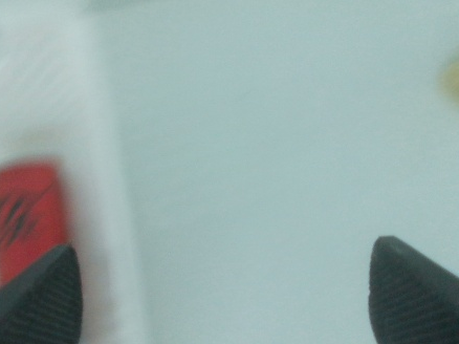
### If the hand keeps moving straight where it points, how far until the fingertips are level with the can located at 27,223 in inches? Roughly is fine. Say it as you would aloud.
Seven inches.

### In which direction and by how much should the end effector translate sideways to align with the can located at 27,223 in inches? Roughly is fine. Say it as you would aloud.
Left: five inches.

